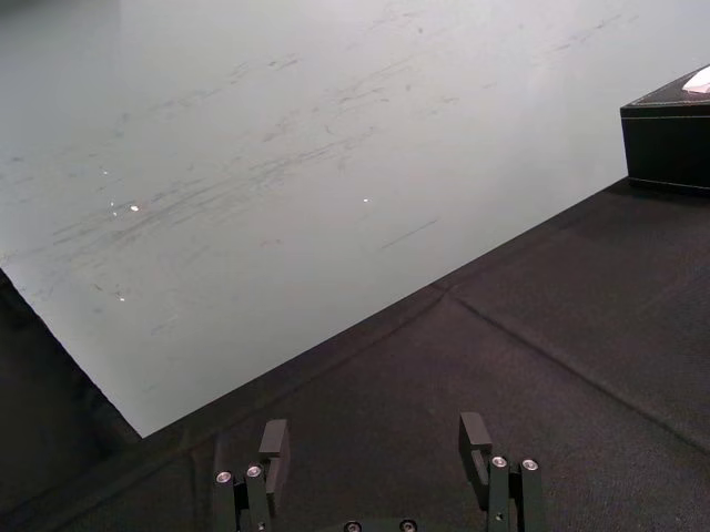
A straight line from the black tissue box @ (673,145) to the point at (557,232) would be 15 centimeters long.
Of the black-draped counter @ (533,355) and the black tissue box @ (673,145), nearest the camera position is the black-draped counter.
The point at (687,287) has a depth from the camera of 36 centimeters.
Of the two, the point at (16,116) and the point at (596,167), the farther is the point at (596,167).
